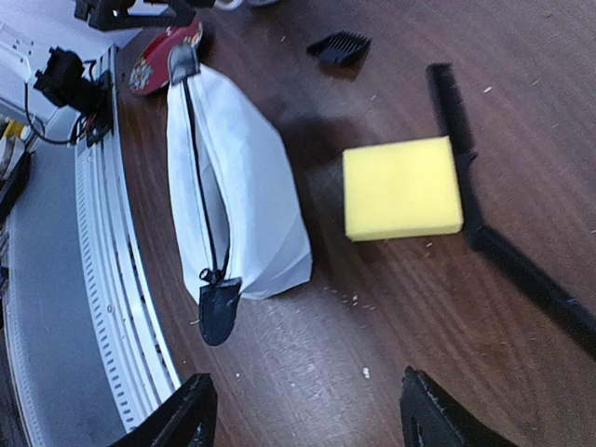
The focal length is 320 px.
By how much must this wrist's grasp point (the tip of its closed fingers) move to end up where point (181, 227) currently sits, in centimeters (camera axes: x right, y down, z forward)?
(-8.7, -5.0, 11.8)

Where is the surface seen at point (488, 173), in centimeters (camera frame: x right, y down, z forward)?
(15.4, -3.9, 22.9)

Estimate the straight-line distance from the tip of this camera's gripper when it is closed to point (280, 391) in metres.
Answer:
0.18

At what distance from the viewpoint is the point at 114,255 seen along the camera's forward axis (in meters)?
0.37

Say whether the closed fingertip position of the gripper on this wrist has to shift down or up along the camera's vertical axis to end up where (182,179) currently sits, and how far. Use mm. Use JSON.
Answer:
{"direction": "up", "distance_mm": 85}

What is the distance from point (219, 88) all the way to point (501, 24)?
30.7cm

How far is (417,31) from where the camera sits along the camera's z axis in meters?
0.29

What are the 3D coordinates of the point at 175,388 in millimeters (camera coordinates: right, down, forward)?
(-135, 177, 285)

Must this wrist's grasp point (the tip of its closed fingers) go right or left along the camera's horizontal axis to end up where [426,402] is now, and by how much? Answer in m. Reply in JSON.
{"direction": "right", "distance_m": 0.032}

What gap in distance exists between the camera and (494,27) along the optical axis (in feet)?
0.84

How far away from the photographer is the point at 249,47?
14.72 inches

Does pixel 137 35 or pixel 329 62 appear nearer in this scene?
pixel 329 62

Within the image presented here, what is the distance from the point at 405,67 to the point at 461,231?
0.17 metres

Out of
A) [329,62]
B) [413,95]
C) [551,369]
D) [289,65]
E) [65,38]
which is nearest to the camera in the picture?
[551,369]

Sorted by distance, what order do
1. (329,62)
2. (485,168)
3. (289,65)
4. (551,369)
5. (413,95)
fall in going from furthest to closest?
(289,65) → (329,62) → (413,95) → (485,168) → (551,369)

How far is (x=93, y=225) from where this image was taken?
0.40 metres

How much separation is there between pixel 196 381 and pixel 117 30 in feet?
0.84

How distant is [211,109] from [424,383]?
0.746 feet

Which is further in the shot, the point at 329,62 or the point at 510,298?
the point at 329,62

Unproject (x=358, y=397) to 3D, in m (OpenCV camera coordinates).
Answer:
(0.044, 0.140, 0.223)

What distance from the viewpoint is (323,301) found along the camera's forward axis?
255 mm

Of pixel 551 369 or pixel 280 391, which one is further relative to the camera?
pixel 280 391

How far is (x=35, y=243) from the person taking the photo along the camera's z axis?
0.49 meters

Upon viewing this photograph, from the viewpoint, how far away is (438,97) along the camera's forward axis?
25.9 centimetres

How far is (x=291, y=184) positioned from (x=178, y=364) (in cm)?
22.1

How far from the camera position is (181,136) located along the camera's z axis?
0.23 metres

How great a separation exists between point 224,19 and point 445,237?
0.45 meters
